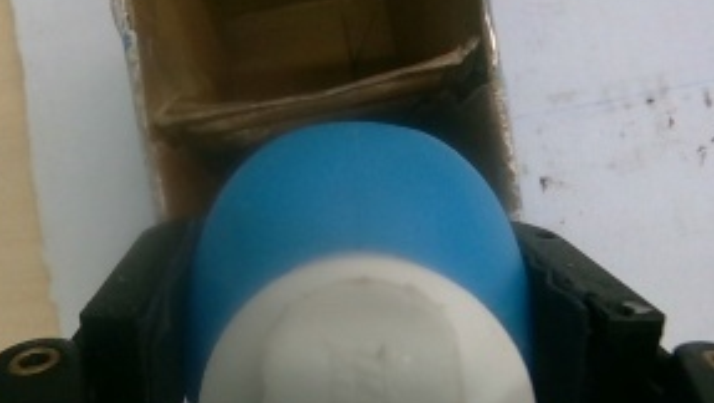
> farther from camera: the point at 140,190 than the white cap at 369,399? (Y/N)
Y
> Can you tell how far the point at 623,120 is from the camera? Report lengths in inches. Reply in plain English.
The camera's distance to the point at 623,120 comes out to 13.1 in.
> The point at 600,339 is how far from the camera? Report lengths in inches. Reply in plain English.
The camera's distance to the point at 600,339 comes out to 3.1 in.
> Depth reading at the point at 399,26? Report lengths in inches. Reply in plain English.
Along the camera's viewing axis, the point at 399,26 is 12.0 in out.
